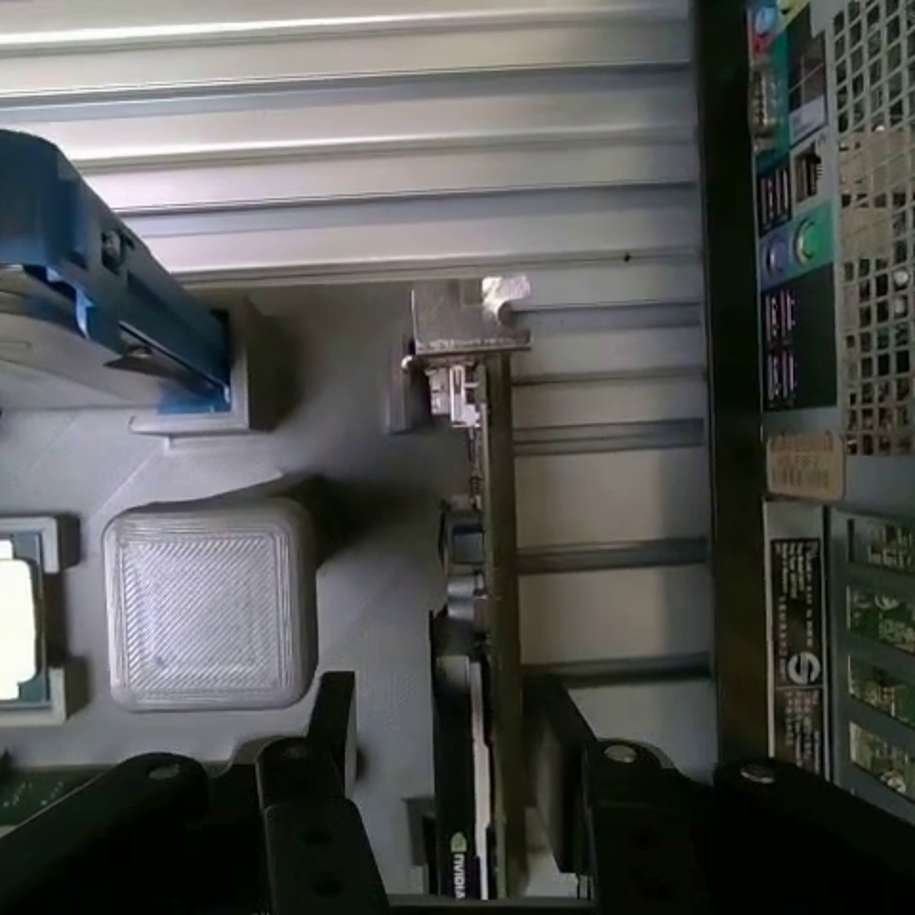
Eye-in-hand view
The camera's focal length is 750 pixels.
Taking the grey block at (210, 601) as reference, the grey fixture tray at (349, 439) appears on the right side in the photo.
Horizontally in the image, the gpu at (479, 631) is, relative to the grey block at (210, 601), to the right.
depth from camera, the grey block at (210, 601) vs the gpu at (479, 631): closer
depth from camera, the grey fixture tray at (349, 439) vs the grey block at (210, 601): farther
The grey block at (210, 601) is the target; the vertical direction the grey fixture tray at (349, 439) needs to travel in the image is down.
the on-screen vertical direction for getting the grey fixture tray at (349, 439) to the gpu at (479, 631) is down
